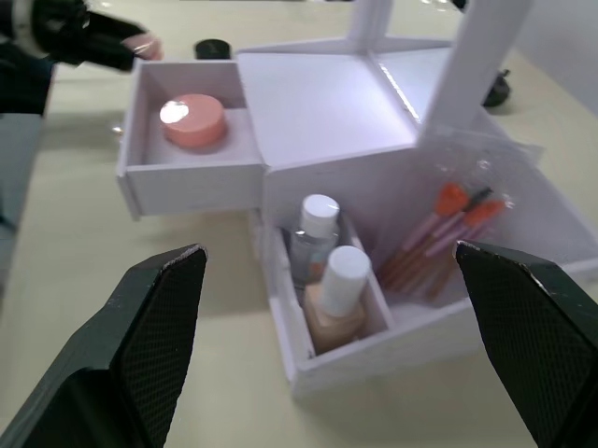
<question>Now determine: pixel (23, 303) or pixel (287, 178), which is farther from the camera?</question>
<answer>Pixel (23, 303)</answer>
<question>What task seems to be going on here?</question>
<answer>Organizing cosmetics in a box</answer>
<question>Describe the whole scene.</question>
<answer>A white organizer box with raised trays sits open on a pale tabletop. It holds two bottles with white caps, a round pink item in a side tray, and some slender brush-like items with orange tips. Dark gripper fingers show at the lower edges, and another dark gripper or arm is at the upper left.</answer>
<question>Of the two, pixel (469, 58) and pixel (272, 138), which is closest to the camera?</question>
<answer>Pixel (469, 58)</answer>
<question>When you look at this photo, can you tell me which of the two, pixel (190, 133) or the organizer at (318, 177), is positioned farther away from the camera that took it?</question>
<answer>Pixel (190, 133)</answer>
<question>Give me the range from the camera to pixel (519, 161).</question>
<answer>0.25 m</answer>
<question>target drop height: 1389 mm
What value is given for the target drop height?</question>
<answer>The target drop height is 1389 mm.</answer>
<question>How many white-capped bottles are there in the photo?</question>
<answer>Two</answer>
